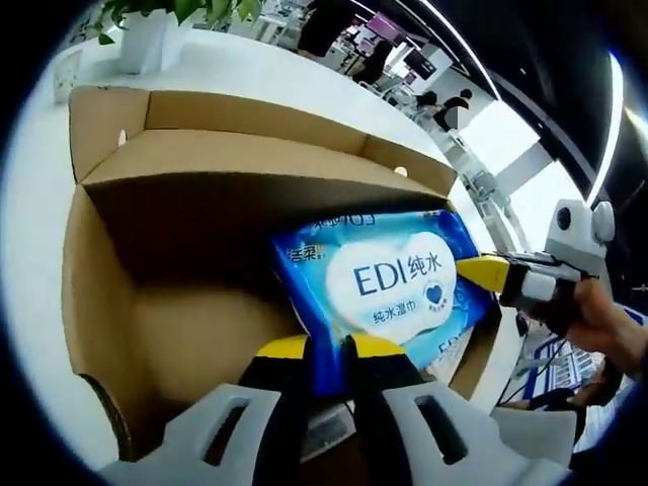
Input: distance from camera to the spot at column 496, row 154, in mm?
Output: 3634 mm
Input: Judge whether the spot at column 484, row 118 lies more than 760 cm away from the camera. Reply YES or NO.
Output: NO
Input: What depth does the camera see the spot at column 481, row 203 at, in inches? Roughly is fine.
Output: 131 in
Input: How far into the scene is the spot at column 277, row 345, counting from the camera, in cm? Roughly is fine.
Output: 9 cm
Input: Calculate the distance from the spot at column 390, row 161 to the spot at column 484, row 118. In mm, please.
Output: 5975 mm
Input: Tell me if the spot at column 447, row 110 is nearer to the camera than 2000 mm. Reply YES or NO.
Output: NO
